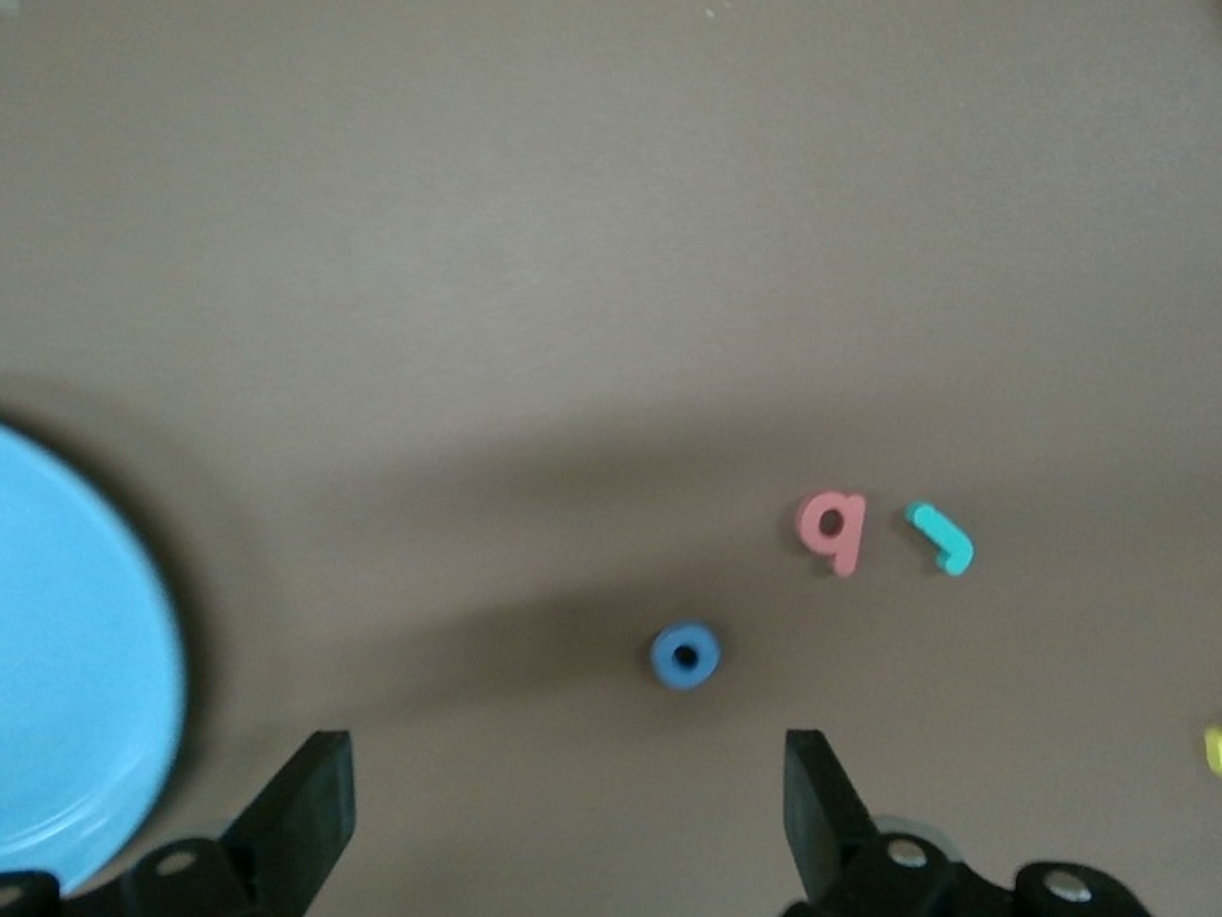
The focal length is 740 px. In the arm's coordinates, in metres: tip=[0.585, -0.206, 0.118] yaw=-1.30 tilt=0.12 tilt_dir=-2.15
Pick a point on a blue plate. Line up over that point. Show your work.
Blue plate: at (90, 648)
Spot straight below the gripper: (564, 569)
Offset right in the picture ≈ -0.173 m
Offset up in the picture ≈ -0.018 m
Picture right, in the arm's axes = (cos(yaw), sin(yaw)) = (cos(-1.30), sin(-1.30)) = (0.267, -0.964)
Picture up, in the arm's axes = (-sin(yaw), cos(yaw)) = (0.964, 0.267)
Move = offset right · picture right + offset up · picture up = -0.173 · (0.267, -0.964) + (-0.018) · (0.964, 0.267) = (-0.064, 0.162) m
New position = tip + move = (0.585, -0.206) + (-0.064, 0.162) = (0.521, -0.044) m
Distance to move = √((-0.064)² + 0.162²) = 0.174 m
Lined up before the move (within 0.02 m)? 0.174 ≥ 0.02, so no
